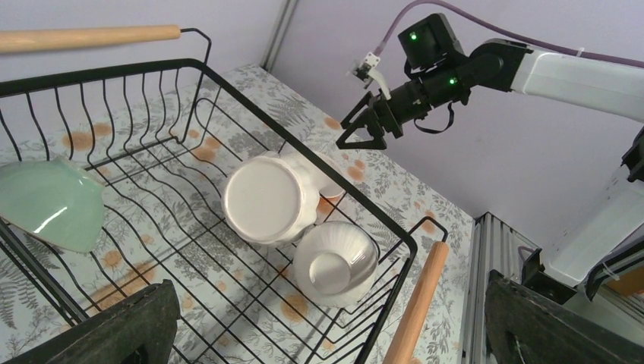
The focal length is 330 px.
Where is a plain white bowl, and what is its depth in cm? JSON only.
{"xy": [336, 253], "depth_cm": 40.7}
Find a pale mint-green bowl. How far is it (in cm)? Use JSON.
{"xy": [50, 191], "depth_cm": 31.3}
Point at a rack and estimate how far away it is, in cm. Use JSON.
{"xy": [171, 127], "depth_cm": 57.3}
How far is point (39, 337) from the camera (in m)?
0.323
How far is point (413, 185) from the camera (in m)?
0.816
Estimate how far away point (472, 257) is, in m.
0.725
